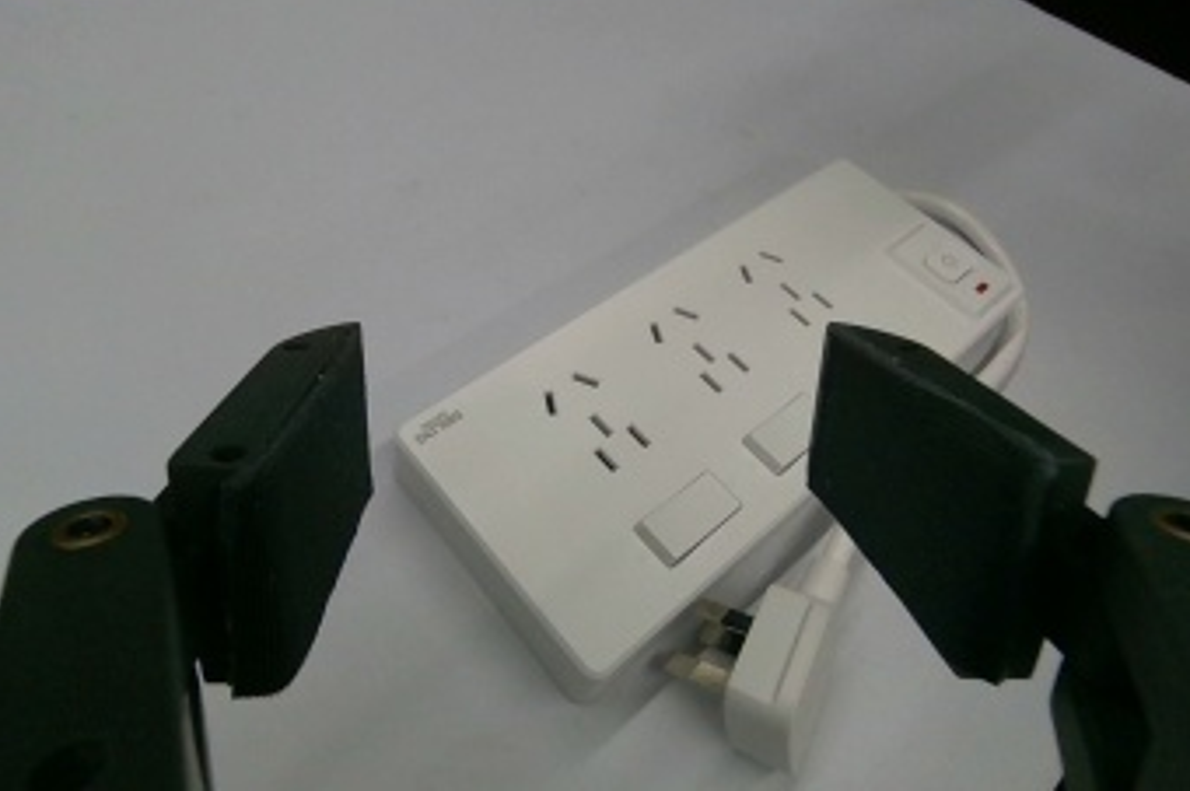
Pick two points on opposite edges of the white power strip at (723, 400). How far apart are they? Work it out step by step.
Physical span ≈ 9.6 cm
Opposite edges: (644, 282), (813, 535)
Apparent span = √((813 − 644)² + (535 − 282)²) = 304 px
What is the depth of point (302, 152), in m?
0.30
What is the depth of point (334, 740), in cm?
18.8
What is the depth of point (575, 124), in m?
0.34
